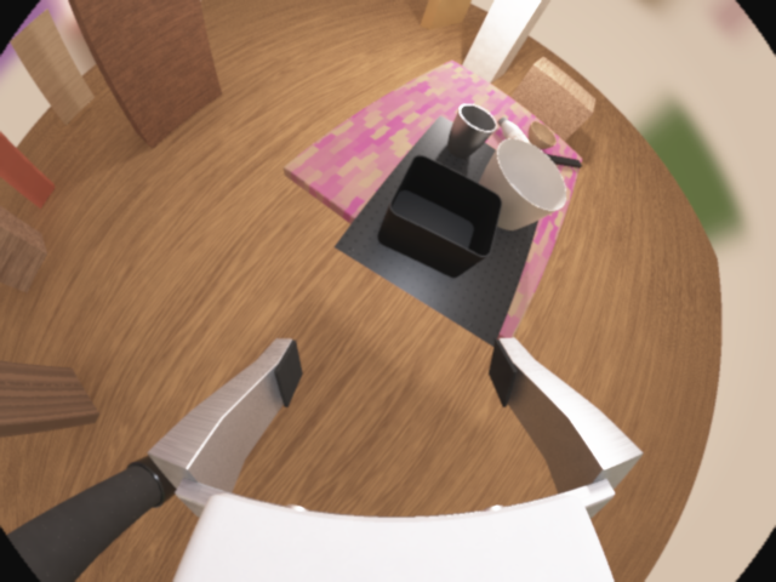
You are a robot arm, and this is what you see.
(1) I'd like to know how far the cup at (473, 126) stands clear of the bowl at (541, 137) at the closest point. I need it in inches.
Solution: 8.2 inches
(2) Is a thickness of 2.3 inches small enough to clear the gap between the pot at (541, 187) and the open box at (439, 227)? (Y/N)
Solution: N
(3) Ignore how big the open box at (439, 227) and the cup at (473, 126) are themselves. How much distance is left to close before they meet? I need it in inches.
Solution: 5.3 inches
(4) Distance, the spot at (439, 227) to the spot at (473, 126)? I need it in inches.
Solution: 8.3 inches
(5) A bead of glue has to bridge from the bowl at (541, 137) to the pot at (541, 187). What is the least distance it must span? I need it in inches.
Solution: 7.3 inches
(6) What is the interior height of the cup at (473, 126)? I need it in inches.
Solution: 3.9 inches
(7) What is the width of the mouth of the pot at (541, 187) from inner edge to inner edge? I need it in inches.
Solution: 6.3 inches
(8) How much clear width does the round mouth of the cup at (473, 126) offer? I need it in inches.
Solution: 3.1 inches
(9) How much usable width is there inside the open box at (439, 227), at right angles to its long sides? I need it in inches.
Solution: 4.9 inches
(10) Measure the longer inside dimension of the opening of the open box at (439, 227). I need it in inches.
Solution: 6.2 inches
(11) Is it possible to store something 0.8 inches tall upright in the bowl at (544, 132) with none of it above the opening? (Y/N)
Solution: Y
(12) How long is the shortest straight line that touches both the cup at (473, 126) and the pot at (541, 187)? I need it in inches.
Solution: 1.4 inches
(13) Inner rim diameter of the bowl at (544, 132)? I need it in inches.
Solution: 3.4 inches
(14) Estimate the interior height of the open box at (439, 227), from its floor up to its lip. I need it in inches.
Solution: 4.0 inches
